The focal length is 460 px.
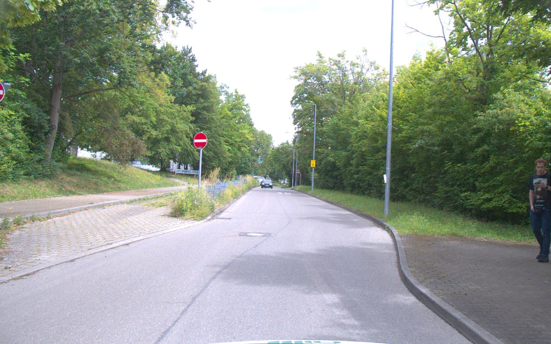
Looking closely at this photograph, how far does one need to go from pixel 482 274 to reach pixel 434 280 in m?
1.01

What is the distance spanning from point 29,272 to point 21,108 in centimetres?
1348

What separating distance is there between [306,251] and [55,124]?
1665cm

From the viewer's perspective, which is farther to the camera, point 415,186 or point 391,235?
point 415,186

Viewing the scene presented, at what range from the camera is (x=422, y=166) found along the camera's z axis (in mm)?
20286

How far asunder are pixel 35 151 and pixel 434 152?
1681 cm

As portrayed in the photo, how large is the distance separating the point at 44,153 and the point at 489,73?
18.7 metres

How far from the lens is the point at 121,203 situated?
18.7 metres

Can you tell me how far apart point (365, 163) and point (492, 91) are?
15957mm

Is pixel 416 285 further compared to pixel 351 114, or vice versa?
pixel 351 114

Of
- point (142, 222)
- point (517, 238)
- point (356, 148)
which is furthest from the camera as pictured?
point (356, 148)

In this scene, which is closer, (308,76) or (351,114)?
(351,114)

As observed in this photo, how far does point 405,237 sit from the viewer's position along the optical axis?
36.3 ft

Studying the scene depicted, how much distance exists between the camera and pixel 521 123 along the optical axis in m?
12.6

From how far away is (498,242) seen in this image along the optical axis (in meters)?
11.1

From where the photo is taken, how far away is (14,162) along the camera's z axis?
16.6 metres

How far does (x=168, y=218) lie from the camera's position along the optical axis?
1482 cm

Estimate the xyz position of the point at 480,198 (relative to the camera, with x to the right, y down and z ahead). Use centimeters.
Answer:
(625, 88, 1443)

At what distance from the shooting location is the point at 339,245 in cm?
1036

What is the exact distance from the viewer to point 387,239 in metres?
11.6

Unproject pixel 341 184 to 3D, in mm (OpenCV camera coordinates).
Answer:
(5613, 1354, 42414)

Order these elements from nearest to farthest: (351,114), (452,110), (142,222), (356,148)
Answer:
1. (142,222)
2. (452,110)
3. (356,148)
4. (351,114)

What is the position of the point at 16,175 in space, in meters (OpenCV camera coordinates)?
(-10.25, 0.22, 18.03)
